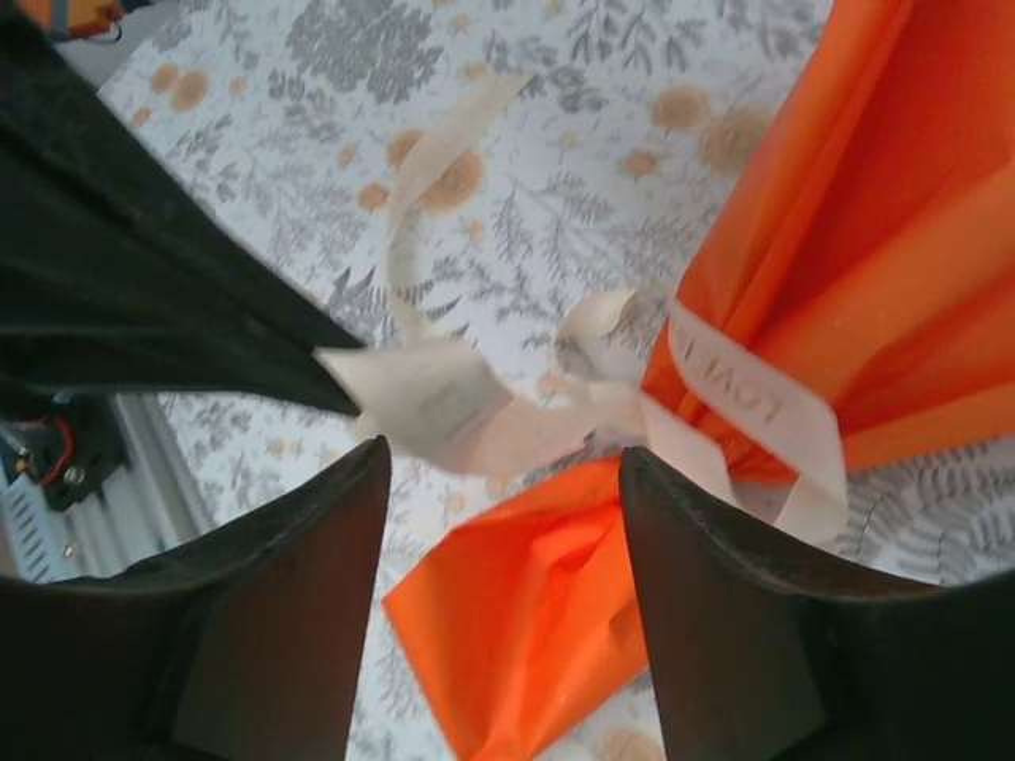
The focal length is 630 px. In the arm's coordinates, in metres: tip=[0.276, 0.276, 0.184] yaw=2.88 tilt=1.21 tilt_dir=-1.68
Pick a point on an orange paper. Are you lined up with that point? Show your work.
Orange paper: pixel (854, 262)
Spot straight below the gripper: (503, 458)
Offset right in the picture ≈ 0.099 m
Offset up in the picture ≈ 0.084 m
Picture right, in the arm's axes = (cos(yaw), sin(yaw)) = (cos(2.88), sin(2.88)) = (-0.966, 0.259)
Picture up, in the arm's axes = (-sin(yaw), cos(yaw)) = (-0.259, -0.966)
Move = offset right × picture right + offset up × picture up = 0.099 × (-0.966, 0.259) + 0.084 × (-0.259, -0.966) = (-0.117, -0.056) m
New position = tip + move = (0.276, 0.276) + (-0.117, -0.056) = (0.159, 0.220) m
Length of the move = √((-0.117)² + (-0.056)²) = 0.130 m
Lined up (within 0.02 m)? 0.130 ≥ 0.02, so no
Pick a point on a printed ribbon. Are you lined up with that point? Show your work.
Printed ribbon: pixel (428, 392)
Spot straight below the gripper: (503, 458)
Offset right in the picture ≈ -0.005 m
Offset up in the picture ≈ 0.009 m
Picture right, in the arm's axes = (cos(yaw), sin(yaw)) = (cos(2.88), sin(2.88)) = (-0.966, 0.259)
Picture up, in the arm's axes = (-sin(yaw), cos(yaw)) = (-0.259, -0.966)
Move = offset right × picture right + offset up × picture up = -0.005 × (-0.966, 0.259) + 0.009 × (-0.259, -0.966) = (0.002, -0.010) m
New position = tip + move = (0.276, 0.276) + (0.002, -0.010) = (0.278, 0.266) m
Length of the move = √(0.002² + (-0.010)²) = 0.010 m
Lined up (within 0.02 m)? 0.010 < 0.02, so yes
